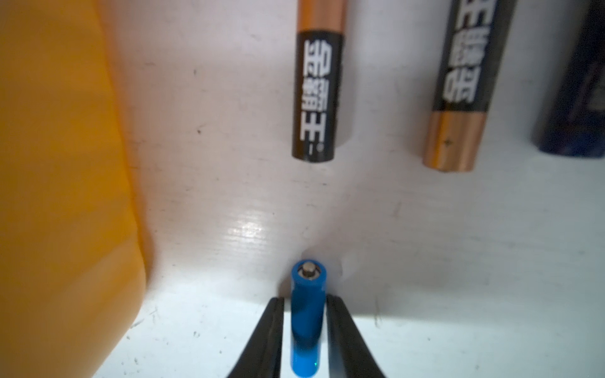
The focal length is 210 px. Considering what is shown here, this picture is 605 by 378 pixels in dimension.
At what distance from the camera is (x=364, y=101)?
6.8 centimetres

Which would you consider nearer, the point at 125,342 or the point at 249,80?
the point at 249,80

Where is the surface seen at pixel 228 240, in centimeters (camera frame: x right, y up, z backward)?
(-3.1, -2.0, -8.8)

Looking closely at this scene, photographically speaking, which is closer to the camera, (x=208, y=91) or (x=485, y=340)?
(x=208, y=91)

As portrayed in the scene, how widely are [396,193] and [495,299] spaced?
2.46 inches

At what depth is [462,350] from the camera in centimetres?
9.7

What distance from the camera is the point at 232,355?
110mm

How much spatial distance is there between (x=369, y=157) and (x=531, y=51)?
5.1 centimetres

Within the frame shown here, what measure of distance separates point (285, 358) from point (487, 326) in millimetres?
94

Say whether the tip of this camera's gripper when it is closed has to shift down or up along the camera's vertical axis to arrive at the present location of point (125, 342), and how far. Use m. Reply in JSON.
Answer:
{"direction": "down", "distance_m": 0.026}

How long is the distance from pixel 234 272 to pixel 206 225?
2.3 cm

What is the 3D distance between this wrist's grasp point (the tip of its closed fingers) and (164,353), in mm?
83

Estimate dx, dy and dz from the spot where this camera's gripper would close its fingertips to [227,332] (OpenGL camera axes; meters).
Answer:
(-0.038, -0.017, -0.010)

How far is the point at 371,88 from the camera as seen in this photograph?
0.066m

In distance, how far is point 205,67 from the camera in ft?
0.220

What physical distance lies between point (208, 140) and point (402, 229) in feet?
0.254

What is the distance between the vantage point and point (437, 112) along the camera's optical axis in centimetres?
6.0

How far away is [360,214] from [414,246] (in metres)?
0.025

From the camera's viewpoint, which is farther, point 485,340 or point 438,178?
point 485,340

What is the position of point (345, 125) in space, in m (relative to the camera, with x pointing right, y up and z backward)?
(0.014, 0.019, -0.070)

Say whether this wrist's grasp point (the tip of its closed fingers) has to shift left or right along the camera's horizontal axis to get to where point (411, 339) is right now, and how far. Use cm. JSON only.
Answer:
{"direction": "right", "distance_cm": 5.0}

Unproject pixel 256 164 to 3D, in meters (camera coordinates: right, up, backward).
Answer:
(-0.016, 0.008, -0.077)

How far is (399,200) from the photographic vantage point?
0.077 m

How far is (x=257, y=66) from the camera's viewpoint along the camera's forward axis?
66 mm

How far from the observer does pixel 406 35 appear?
6.1cm
